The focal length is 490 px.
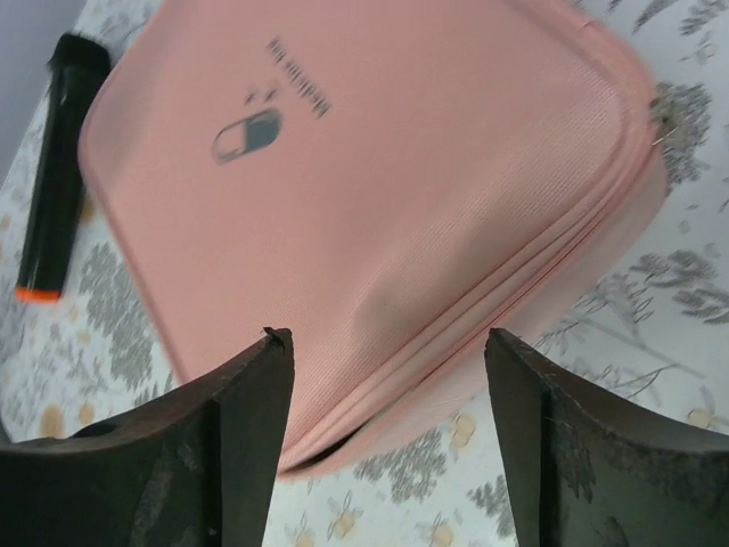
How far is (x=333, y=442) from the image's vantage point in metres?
0.190

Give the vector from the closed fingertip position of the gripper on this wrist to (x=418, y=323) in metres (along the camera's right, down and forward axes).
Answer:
(0.012, -0.002, 0.026)

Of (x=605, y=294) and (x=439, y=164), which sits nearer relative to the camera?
(x=439, y=164)

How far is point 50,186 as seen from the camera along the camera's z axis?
1.482 feet

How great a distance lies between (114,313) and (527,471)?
41.3cm

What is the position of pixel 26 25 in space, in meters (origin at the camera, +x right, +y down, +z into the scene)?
(-0.375, -0.276, 0.568)

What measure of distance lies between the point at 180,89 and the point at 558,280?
20.1 cm

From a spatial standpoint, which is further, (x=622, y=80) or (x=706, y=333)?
(x=706, y=333)

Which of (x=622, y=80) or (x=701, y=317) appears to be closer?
(x=622, y=80)

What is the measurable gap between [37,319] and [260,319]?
403mm

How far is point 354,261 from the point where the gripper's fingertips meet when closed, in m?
0.047

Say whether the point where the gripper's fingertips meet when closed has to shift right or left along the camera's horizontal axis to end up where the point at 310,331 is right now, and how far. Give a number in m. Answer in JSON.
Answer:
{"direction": "left", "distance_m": 0.028}

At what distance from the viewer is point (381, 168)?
0.187 metres

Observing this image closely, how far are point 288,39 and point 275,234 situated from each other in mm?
87

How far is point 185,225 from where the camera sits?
24.1 cm

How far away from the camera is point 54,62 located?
44.3 cm

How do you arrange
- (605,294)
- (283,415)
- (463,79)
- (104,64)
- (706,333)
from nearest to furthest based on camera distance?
(283,415)
(463,79)
(706,333)
(605,294)
(104,64)

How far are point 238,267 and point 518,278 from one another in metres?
0.120

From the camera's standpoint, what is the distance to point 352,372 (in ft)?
0.602

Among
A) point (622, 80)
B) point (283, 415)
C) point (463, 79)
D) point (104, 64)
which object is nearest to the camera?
point (283, 415)

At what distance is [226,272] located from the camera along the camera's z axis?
222 mm

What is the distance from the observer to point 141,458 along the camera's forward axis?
0.203 ft

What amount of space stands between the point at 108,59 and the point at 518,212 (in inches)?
17.50

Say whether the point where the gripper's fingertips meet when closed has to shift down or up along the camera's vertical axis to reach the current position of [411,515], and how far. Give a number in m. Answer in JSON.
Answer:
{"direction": "down", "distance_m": 0.114}

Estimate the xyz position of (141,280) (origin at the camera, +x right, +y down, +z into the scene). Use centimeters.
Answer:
(-11.5, 0.4, 26.1)

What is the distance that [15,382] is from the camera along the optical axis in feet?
1.657

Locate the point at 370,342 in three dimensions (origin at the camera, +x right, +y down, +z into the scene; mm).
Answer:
(3, 25, 181)
